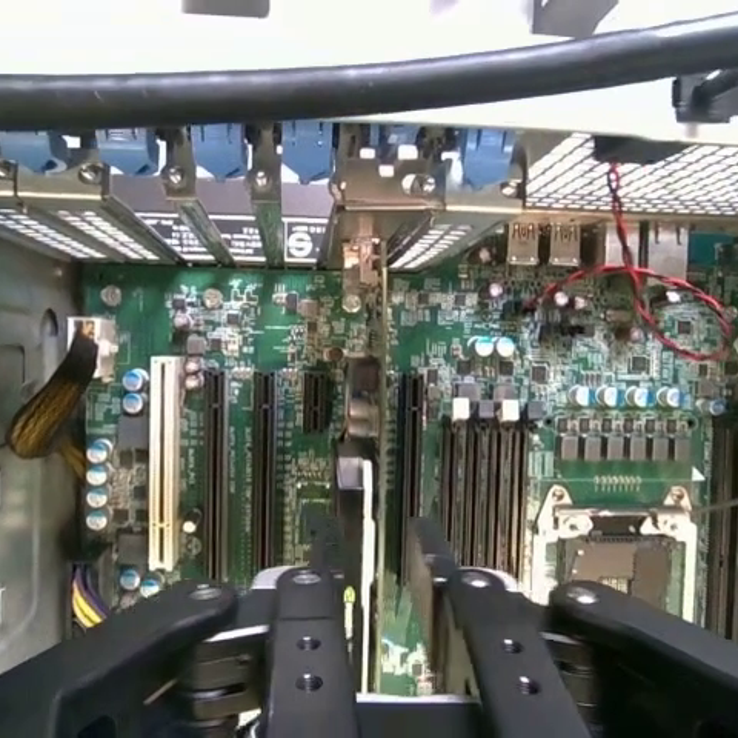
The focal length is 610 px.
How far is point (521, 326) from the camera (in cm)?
26.2
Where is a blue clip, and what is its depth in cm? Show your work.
Position in the image: (217, 146)
Opposite edges: (194, 153), (246, 149)
Size in the image = √((246 − 194)² + (153 − 149)²) = 52 px
Physical size ≈ 1.1 cm
Depth = focal length × physical size / size in the image = 610 × 1.1 / 52 = 12.9 cm
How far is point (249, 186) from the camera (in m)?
0.144
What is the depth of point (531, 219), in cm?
23.6
